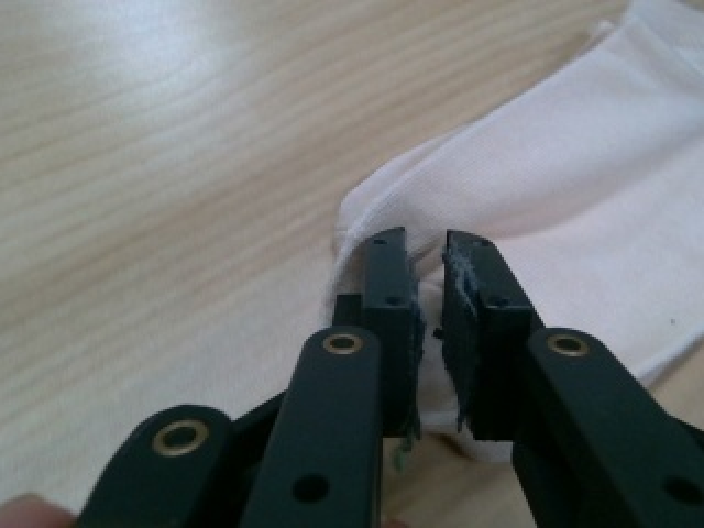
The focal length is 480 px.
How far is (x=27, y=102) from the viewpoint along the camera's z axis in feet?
0.45

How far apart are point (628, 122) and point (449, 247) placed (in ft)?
0.27

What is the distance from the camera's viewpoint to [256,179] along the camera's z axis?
13.1cm

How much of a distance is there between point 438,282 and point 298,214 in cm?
4.6

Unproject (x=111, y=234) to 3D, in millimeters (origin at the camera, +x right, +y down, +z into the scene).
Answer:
(-59, -7, 120)

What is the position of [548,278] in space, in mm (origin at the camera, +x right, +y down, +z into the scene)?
(45, 3, 106)

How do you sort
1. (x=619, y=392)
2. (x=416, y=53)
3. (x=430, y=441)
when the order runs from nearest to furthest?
(x=619, y=392) < (x=430, y=441) < (x=416, y=53)

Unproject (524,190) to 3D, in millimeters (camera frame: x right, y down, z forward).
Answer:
(41, -17, 110)

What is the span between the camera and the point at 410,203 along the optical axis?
0.10 m

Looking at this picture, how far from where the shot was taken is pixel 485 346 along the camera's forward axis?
0.07m

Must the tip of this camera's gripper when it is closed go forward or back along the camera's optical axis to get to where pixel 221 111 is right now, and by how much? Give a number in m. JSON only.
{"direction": "forward", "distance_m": 0.029}

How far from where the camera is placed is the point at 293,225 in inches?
4.91

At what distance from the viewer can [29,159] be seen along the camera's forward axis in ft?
0.42

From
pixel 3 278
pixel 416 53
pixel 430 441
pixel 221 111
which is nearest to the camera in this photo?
pixel 430 441

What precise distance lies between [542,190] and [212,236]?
82 millimetres

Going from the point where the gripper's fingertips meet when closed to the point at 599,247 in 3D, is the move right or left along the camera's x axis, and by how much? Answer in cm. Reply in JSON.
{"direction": "right", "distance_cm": 4.5}

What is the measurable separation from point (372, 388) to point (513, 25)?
16.5 centimetres

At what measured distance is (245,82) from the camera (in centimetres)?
14.9

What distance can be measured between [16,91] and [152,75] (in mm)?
37

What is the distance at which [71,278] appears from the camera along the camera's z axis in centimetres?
11.3

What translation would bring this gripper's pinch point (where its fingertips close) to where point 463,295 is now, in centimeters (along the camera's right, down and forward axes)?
(0.3, -0.2, -3.1)

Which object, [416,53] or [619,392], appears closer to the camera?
[619,392]

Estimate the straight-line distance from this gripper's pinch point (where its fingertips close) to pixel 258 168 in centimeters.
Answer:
5.7

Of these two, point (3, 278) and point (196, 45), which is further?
point (196, 45)

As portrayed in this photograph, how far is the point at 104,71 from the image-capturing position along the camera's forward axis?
0.15 meters

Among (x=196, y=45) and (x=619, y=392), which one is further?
(x=196, y=45)

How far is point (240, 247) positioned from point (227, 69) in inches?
2.58
